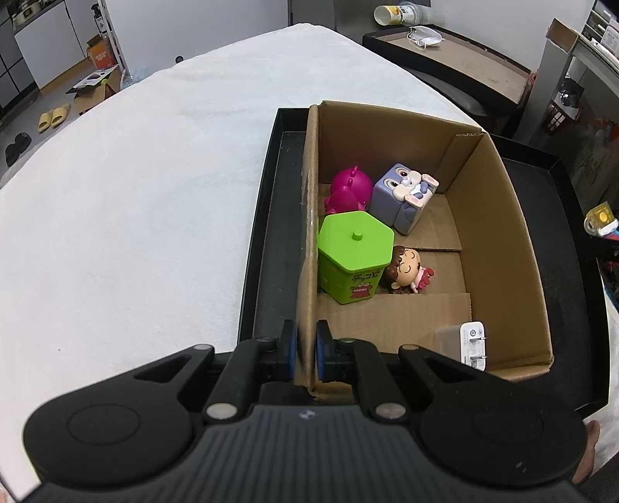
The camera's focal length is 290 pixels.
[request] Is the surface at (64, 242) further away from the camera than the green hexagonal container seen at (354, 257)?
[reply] yes
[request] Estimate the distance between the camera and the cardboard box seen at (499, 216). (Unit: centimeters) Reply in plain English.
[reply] About 18.4 cm.
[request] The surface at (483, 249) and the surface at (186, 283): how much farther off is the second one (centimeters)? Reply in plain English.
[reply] Roughly 3.5 cm.
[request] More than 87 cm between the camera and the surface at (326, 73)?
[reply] no
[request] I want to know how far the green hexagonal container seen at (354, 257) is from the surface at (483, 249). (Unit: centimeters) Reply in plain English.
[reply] Around 11.7 cm, point to point.
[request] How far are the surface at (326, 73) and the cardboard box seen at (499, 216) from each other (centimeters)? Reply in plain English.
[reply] About 35.7 cm.
